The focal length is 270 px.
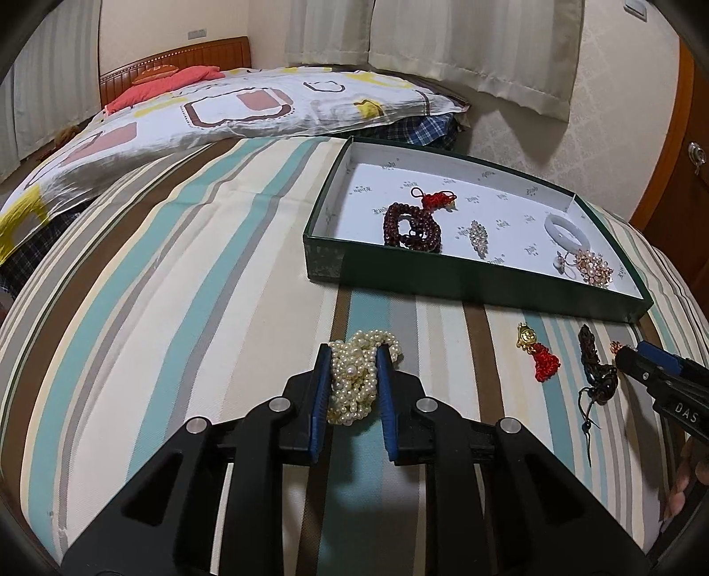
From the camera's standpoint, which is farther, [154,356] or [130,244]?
[130,244]

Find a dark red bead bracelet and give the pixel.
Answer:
[412, 226]

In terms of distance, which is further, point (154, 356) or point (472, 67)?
point (472, 67)

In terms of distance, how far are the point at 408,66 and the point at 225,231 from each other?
1048 millimetres

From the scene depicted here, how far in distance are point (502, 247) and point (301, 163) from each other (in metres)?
0.24

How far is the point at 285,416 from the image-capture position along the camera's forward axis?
73 millimetres

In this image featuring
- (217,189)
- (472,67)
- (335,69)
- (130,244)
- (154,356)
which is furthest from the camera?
(335,69)

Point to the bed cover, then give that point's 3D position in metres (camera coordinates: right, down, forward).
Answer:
(177, 311), at (-0.113, 0.016, 0.147)

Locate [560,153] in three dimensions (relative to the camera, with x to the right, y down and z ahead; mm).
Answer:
(677, -434, 630)

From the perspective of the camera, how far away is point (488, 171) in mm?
293

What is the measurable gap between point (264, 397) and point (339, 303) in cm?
7.1

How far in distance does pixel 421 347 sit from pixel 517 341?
0.07 m

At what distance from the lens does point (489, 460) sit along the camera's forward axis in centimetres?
5.7

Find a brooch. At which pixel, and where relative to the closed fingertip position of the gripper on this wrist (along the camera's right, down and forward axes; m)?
(478, 232), offset (0.107, -0.081, 0.086)

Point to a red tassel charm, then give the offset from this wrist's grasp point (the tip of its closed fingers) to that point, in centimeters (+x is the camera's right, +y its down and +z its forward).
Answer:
(437, 200), offset (7.9, -11.7, 11.3)

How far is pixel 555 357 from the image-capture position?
0.13m

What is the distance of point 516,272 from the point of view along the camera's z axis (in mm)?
144

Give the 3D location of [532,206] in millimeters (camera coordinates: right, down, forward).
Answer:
(233, -104, 292)

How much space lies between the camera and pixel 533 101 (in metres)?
0.54

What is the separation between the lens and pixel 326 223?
0.20m

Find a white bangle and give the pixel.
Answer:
[568, 230]

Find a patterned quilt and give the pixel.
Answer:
[200, 111]

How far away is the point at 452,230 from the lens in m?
0.23
